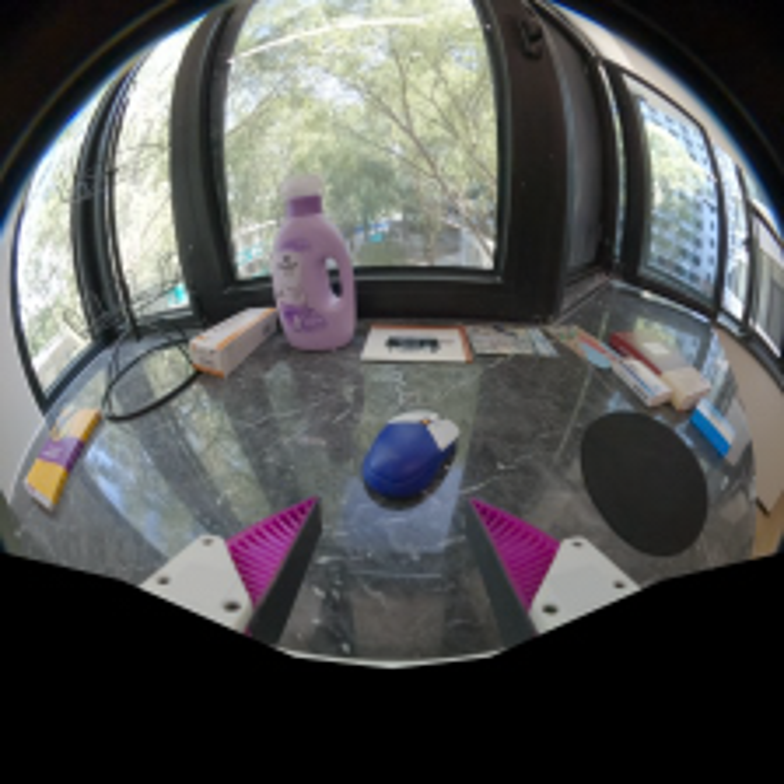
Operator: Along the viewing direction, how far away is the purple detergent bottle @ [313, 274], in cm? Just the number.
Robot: 40.6
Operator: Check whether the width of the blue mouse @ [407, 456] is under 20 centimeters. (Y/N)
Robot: Y
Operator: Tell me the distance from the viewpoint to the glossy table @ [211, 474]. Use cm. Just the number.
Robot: 27.5
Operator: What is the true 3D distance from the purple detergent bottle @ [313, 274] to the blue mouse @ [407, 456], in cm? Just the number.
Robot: 29.7
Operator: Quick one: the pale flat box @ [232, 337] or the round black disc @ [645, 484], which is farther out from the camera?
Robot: pale flat box
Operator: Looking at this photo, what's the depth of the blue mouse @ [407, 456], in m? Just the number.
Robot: 0.252
